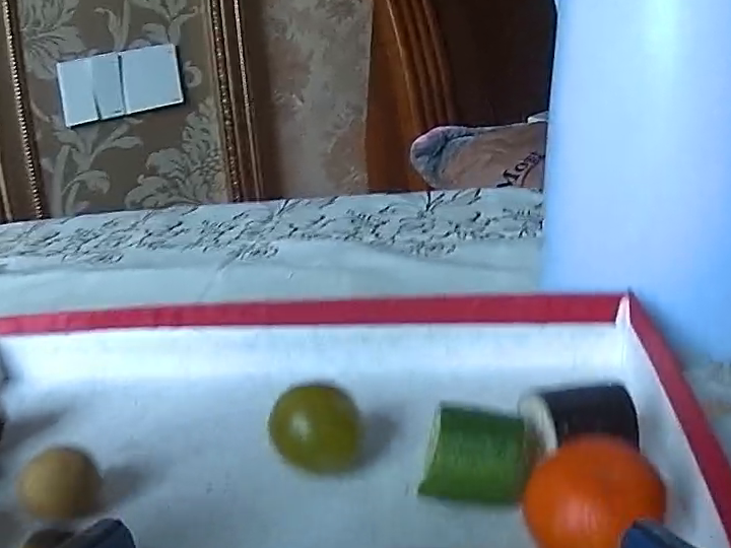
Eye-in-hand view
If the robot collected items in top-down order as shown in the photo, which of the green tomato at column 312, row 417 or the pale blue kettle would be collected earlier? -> the pale blue kettle
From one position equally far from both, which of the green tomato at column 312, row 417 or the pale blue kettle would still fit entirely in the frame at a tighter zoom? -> the green tomato
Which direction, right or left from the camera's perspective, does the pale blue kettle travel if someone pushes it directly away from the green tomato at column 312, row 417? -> right
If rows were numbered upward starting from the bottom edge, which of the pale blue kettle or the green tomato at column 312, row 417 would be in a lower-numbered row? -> the green tomato
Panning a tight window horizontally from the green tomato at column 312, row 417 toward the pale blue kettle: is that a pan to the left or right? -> right
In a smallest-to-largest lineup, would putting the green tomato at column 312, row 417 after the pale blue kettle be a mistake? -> yes
